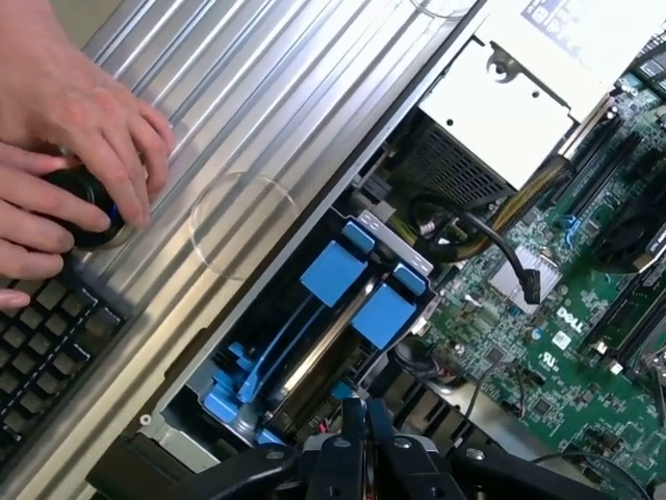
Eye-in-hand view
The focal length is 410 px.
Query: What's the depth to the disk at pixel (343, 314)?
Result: Looks like 20.9 centimetres.
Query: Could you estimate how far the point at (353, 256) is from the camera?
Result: Depth: 20.2 centimetres.
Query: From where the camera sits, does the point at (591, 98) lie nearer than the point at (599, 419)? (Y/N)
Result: Y
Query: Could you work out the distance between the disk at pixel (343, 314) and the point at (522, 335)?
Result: 20.9 centimetres
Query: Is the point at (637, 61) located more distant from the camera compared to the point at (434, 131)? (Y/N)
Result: Y
